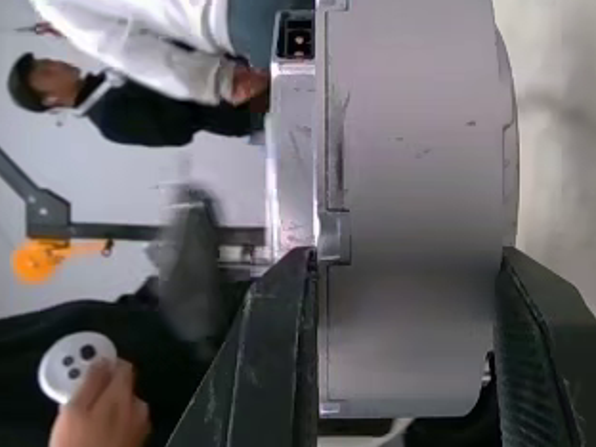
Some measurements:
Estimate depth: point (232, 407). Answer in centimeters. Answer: Approximately 7.4 centimeters.
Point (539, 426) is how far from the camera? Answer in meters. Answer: Roughly 0.078 meters.
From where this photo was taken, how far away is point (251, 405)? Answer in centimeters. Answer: It's roughly 7.4 centimeters from the lens.
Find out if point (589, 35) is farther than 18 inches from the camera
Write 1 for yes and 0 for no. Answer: 0
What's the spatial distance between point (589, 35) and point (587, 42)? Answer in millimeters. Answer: That's roughly 3 millimeters.
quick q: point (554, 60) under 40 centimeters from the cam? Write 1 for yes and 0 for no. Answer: 1
